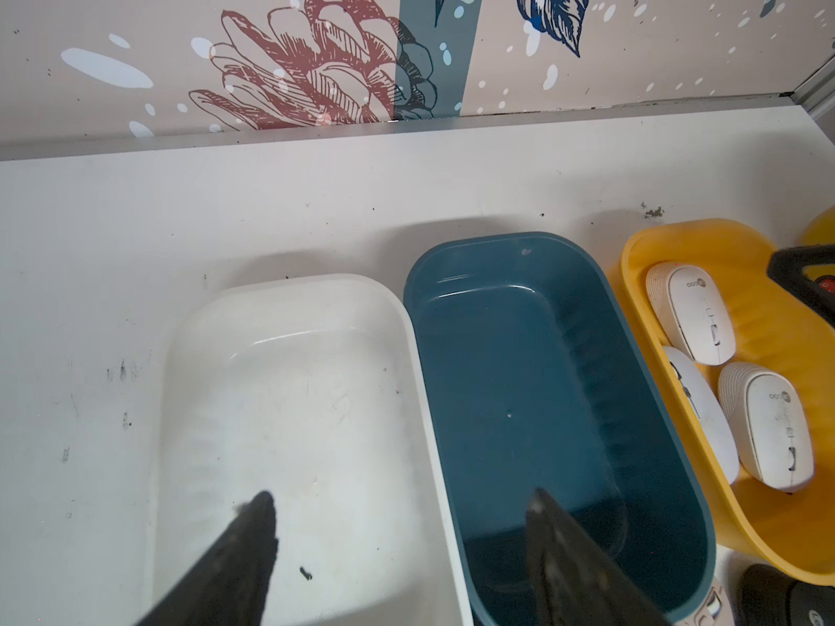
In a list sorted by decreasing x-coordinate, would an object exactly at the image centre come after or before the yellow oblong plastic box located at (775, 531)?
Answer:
after
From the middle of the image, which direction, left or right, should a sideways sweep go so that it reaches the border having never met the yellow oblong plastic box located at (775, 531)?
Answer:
left
